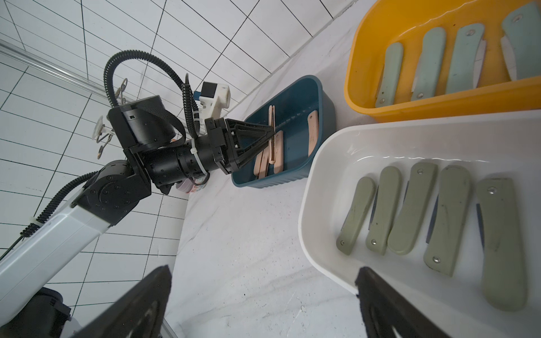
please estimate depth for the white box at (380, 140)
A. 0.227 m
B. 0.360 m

A.

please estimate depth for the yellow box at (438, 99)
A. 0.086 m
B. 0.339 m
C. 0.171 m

C.

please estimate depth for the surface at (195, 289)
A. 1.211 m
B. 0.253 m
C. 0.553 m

C.

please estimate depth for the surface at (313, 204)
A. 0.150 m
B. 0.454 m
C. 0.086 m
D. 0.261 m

D.

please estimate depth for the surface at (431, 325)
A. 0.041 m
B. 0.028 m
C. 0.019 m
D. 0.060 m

D.

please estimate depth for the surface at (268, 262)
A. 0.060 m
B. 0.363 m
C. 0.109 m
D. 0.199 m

B.

